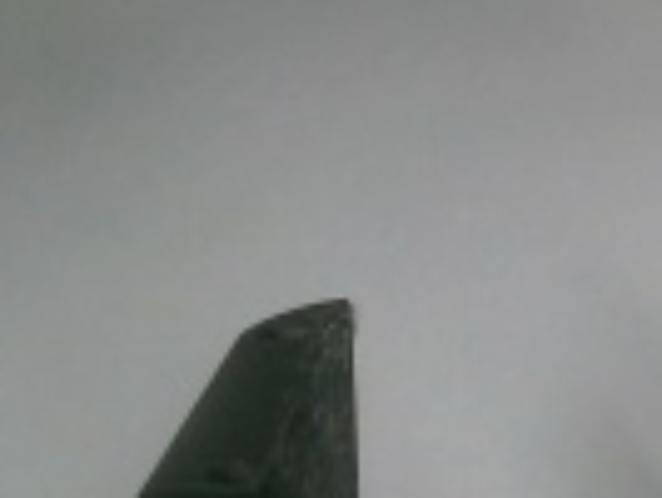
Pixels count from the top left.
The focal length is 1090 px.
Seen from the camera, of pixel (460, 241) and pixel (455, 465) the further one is pixel (460, 241).
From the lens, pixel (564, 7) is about 21.3 centimetres away.
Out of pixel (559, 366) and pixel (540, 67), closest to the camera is pixel (559, 366).
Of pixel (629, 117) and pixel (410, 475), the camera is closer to pixel (410, 475).
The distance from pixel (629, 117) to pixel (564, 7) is 3.3 centimetres.
